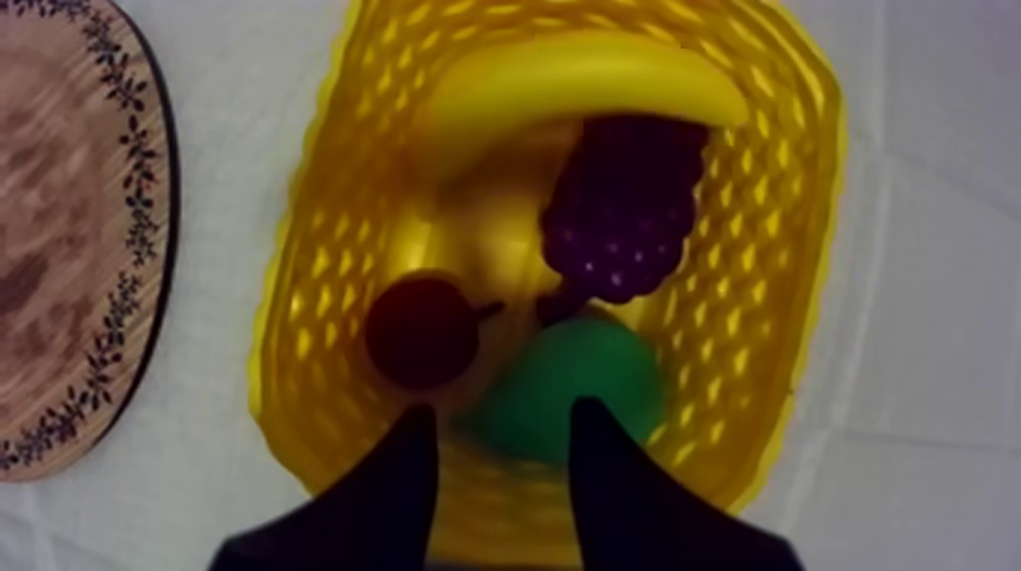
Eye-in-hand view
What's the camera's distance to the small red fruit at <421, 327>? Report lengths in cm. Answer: 24.8 cm
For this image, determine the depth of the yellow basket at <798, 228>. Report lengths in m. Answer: 0.206 m
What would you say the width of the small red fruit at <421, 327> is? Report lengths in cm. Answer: 5.1 cm
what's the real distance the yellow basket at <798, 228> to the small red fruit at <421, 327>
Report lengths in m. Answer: 0.158 m
